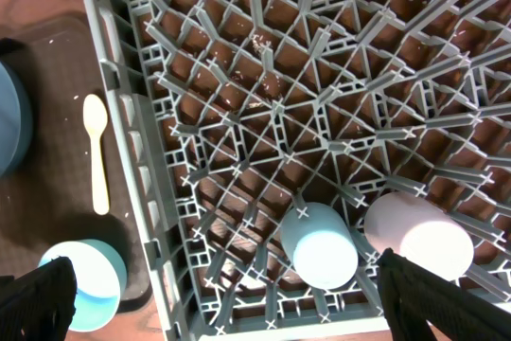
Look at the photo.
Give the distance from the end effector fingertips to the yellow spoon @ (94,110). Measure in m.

0.371

